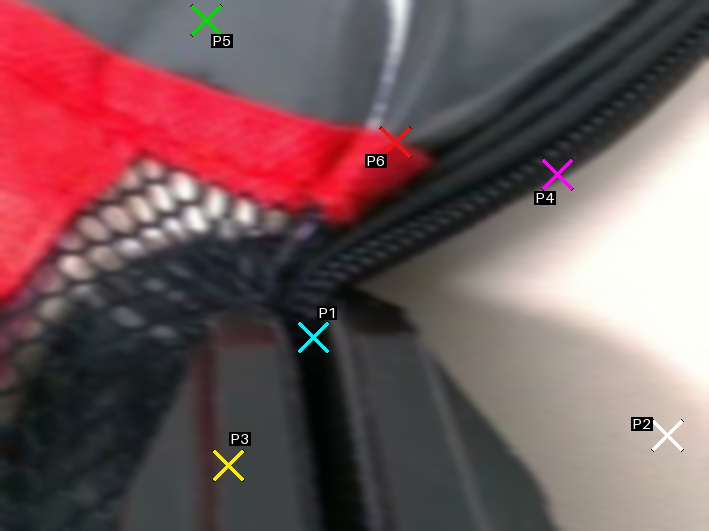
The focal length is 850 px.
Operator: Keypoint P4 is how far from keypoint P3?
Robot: 50 millimeters
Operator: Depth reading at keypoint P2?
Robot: 95 millimeters
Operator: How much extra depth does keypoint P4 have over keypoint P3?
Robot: 31 millimeters
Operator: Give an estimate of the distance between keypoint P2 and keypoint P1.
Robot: 39 millimeters
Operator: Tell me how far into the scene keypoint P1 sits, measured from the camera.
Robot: 87 millimeters
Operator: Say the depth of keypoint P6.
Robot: 90 millimeters
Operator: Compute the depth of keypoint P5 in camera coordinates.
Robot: 107 millimeters
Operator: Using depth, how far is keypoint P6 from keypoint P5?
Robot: 34 millimeters
